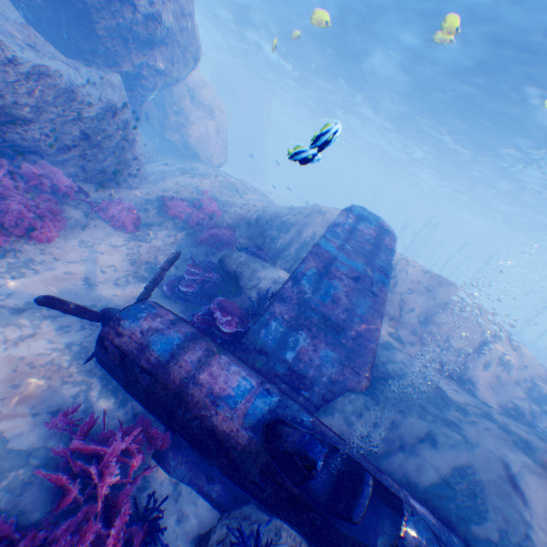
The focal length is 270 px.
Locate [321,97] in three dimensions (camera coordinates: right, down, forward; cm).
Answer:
(563, -2046, 3186)

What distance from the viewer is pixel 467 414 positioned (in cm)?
467

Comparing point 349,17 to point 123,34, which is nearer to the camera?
point 123,34

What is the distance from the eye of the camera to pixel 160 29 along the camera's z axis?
9.30 metres

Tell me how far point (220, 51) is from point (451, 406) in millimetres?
46181

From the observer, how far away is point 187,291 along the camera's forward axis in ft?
24.5

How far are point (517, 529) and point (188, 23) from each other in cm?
1742

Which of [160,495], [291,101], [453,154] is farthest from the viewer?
[291,101]

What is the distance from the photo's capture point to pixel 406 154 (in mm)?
34844

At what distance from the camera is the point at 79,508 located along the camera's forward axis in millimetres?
3402

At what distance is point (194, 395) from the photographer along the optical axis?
380 cm

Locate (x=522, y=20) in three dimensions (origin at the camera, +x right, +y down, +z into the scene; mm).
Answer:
(9529, -9660, 10461)

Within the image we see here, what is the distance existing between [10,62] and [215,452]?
890 centimetres

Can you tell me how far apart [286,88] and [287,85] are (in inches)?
53.3

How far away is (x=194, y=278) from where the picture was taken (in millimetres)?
7406

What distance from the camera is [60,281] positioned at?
610 cm

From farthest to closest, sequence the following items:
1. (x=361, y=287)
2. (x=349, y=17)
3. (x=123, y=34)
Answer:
(x=349, y=17), (x=123, y=34), (x=361, y=287)

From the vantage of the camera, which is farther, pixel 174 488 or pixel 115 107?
pixel 115 107

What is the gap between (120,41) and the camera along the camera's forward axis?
8875 mm

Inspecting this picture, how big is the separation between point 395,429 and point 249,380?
2671mm

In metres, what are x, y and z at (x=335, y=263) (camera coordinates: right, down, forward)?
(1.58, -0.25, 6.97)

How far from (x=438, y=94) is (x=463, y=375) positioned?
19227 mm

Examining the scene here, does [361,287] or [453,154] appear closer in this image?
[361,287]
